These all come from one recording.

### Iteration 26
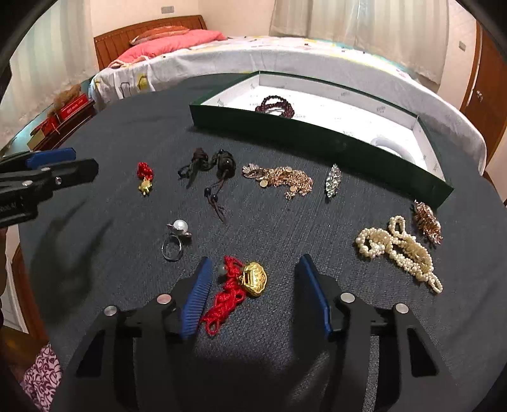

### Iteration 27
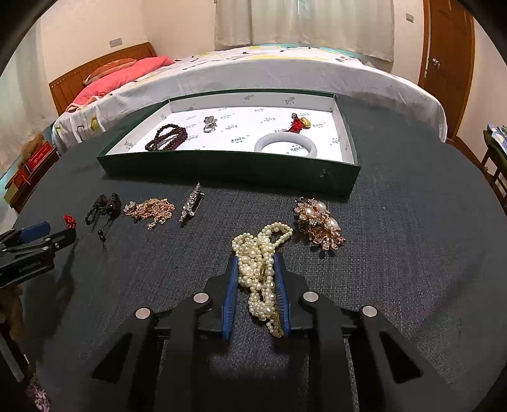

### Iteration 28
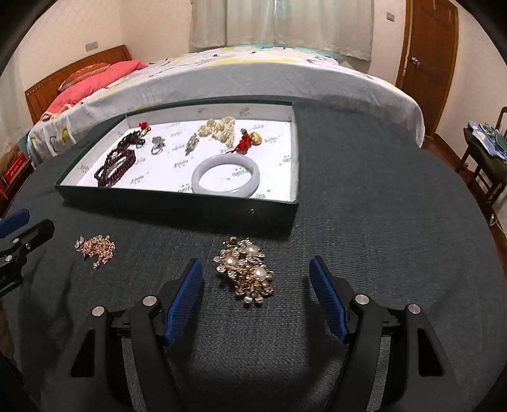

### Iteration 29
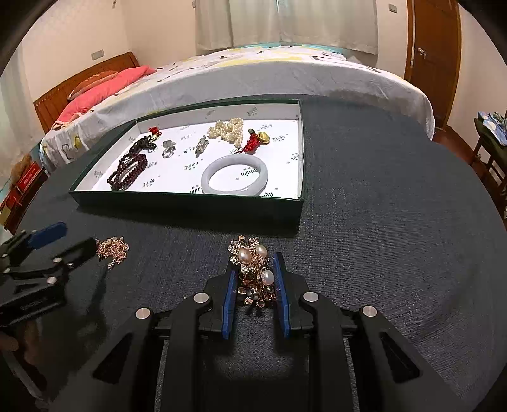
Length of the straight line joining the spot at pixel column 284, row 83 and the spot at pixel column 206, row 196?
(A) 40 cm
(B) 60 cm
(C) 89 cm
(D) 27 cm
A
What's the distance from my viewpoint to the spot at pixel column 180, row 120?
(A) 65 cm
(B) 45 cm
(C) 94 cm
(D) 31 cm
D
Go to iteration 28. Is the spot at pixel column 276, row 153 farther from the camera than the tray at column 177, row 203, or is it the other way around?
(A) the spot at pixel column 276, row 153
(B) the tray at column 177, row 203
A
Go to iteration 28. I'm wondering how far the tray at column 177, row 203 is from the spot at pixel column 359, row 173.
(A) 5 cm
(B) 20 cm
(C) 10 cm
B
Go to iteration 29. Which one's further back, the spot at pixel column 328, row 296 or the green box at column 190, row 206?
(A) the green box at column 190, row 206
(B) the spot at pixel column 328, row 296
A
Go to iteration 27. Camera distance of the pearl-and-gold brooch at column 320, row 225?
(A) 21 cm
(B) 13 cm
B
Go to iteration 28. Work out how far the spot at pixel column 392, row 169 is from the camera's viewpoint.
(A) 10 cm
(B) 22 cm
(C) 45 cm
B
